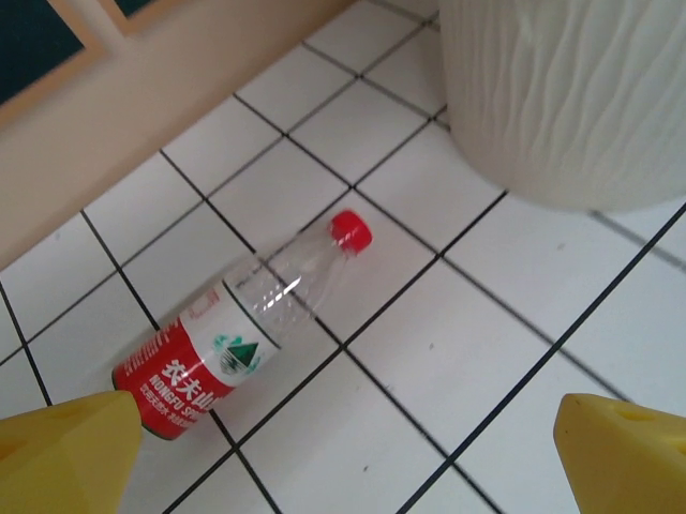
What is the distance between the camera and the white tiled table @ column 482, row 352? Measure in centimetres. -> About 28.0 centimetres.
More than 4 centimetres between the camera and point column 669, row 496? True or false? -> true
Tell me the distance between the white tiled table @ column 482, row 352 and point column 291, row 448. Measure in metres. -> Roughly 0.142 metres.
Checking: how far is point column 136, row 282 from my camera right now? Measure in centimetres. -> It's roughly 37.0 centimetres from the lens.
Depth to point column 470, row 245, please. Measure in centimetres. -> 31.9 centimetres, roughly.
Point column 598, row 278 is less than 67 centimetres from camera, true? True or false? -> true
